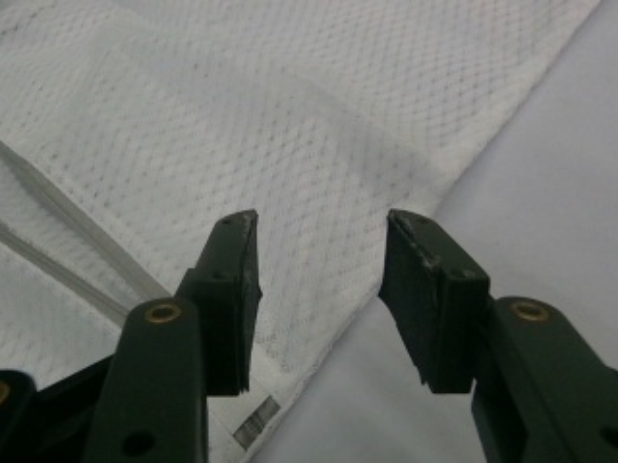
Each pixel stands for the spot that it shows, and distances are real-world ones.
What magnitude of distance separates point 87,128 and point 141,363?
185mm

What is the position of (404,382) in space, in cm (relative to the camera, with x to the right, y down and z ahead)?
(3.0, 4.7, 13.1)

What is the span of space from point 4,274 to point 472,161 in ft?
0.655

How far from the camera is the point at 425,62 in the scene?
19.9cm

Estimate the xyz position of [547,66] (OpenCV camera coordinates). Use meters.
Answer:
(0.106, -0.074, 0.189)

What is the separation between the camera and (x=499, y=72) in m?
0.190

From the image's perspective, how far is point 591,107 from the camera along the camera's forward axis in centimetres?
17.6

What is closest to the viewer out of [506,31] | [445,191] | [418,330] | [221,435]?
[418,330]

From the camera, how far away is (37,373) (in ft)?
0.489

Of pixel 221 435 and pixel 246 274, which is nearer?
pixel 246 274

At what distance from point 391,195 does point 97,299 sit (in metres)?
0.121

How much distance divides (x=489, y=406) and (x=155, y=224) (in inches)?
5.55

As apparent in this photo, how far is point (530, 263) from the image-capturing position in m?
0.147

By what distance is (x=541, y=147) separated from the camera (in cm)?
17.0

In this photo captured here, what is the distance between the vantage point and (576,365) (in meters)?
0.058

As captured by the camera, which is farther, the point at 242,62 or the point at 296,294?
the point at 242,62

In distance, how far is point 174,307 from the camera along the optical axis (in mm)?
73

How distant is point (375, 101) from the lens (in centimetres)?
19.0

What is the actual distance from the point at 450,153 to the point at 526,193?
3.2 centimetres

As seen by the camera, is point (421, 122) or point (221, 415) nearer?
point (221, 415)

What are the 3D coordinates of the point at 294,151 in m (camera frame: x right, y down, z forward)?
(-0.006, -0.034, 0.176)

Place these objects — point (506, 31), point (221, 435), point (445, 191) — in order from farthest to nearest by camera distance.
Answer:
1. point (506, 31)
2. point (445, 191)
3. point (221, 435)

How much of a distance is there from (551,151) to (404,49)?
0.085m
